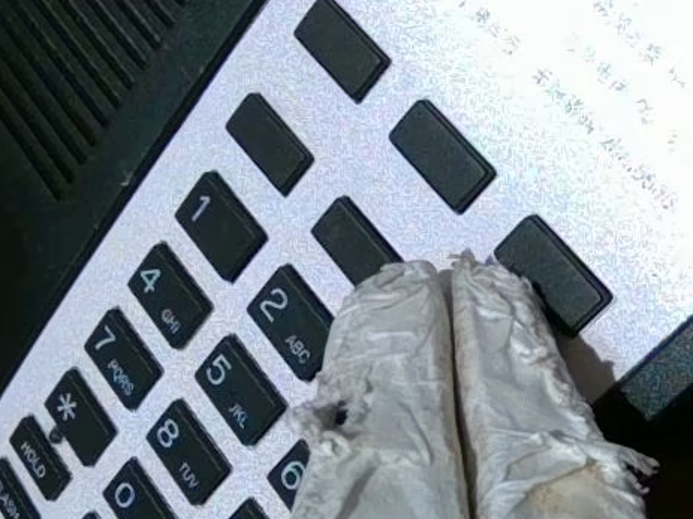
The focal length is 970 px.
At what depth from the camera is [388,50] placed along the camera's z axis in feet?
0.465

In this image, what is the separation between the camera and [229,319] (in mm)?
156

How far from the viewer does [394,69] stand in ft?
0.463

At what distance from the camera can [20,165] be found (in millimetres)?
180

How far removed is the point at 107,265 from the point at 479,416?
9.4 cm

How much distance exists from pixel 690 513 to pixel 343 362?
0.085m

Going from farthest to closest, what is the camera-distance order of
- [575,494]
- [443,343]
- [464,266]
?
[464,266] → [443,343] → [575,494]

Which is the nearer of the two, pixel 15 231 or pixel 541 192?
pixel 541 192

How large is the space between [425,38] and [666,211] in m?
0.042

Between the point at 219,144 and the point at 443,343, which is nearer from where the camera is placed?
the point at 443,343

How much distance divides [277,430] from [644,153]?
0.227 ft

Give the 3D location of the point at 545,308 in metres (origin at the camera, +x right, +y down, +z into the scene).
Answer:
(0.026, 0.007, 0.128)

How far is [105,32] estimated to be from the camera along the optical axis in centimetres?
16.9

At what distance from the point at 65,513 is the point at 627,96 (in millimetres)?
122

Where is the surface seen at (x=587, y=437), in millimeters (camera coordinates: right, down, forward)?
(23, 17, 92)

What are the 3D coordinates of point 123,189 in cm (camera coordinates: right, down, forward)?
(-3.9, -1.2, 16.7)

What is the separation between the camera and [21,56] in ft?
0.590

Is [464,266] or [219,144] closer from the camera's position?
[464,266]

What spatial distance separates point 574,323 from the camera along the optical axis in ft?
0.413

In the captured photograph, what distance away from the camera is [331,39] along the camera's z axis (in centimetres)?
14.6

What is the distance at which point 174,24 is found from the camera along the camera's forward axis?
0.161 meters

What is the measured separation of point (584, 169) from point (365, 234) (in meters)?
0.033

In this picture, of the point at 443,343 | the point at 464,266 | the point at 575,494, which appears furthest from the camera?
the point at 464,266
